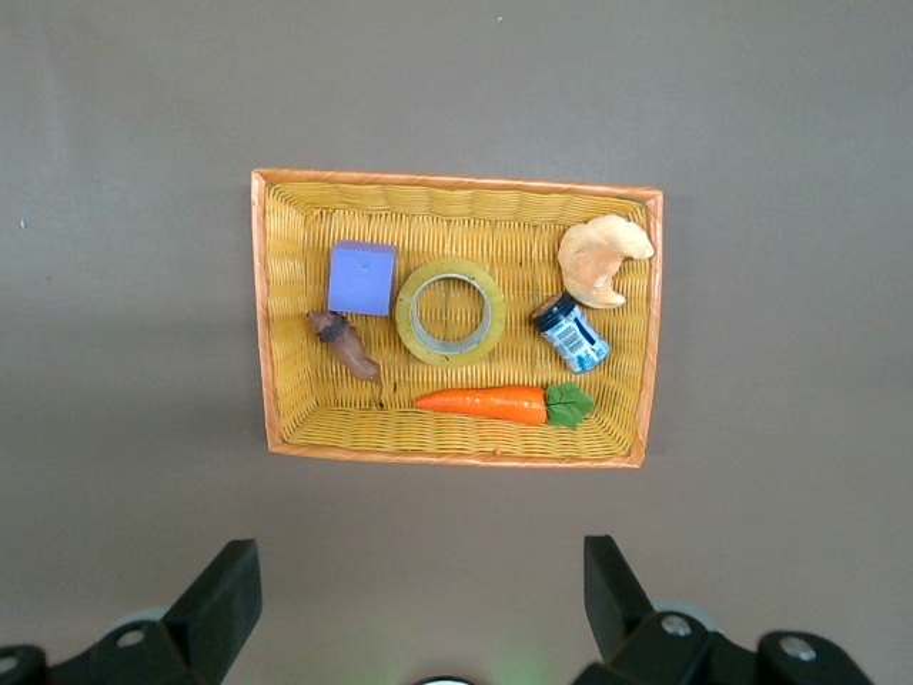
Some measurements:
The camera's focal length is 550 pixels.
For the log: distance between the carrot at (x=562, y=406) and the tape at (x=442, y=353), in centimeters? About 13.7 centimeters
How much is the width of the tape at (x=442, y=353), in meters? About 0.110 meters
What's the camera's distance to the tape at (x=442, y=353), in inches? About 22.2 inches
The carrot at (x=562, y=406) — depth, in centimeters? About 57.7 centimeters
